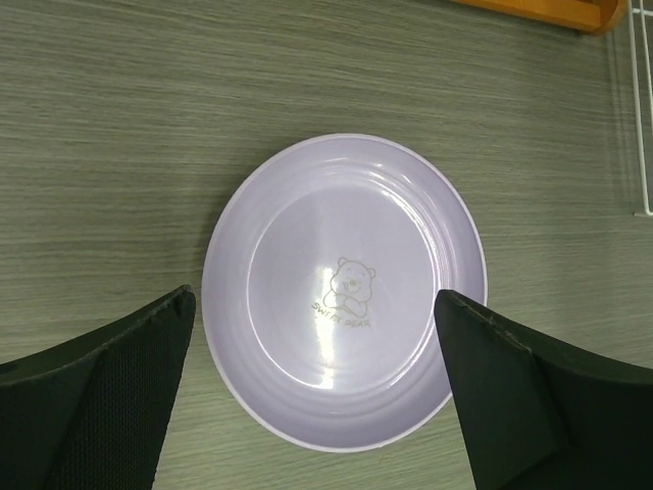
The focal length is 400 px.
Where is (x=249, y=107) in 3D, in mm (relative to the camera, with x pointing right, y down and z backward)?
(-52, -93, -266)

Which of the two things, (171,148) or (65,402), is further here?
(171,148)

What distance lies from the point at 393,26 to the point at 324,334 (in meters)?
0.238

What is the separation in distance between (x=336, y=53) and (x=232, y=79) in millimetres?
80

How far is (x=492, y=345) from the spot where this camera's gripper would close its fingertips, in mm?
66

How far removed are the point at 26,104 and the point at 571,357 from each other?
28.1cm

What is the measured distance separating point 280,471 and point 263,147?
21.6 centimetres

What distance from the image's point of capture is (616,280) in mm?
383

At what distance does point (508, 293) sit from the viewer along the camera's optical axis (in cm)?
33.6

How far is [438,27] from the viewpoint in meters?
0.321

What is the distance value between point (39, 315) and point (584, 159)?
17.62 inches

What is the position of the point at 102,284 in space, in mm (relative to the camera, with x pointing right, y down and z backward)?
(-132, 22, -233)

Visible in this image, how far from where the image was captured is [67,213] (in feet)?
0.748

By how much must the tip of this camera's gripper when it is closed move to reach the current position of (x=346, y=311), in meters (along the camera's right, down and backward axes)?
(0.016, 0.026, -0.124)

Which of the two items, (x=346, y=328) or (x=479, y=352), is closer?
(x=479, y=352)

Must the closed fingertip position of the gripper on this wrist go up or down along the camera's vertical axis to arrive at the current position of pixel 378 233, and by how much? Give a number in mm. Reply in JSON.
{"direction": "up", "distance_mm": 28}

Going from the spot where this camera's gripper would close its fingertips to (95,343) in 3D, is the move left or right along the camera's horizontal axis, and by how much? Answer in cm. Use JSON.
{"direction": "left", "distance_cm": 5.0}

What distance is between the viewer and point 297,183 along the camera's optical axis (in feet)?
0.842

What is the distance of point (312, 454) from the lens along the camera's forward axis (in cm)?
27.3

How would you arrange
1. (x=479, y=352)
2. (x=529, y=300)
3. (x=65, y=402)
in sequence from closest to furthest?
(x=65, y=402)
(x=479, y=352)
(x=529, y=300)

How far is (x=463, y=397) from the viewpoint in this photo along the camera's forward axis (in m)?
0.123

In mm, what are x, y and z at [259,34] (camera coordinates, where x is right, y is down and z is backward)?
(-46, -145, -271)

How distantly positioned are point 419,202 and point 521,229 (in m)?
0.119

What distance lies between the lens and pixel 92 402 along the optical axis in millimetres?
81

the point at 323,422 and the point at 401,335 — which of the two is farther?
the point at 401,335

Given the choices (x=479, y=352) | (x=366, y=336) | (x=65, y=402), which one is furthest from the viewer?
(x=366, y=336)

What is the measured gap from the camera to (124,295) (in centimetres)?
23.6
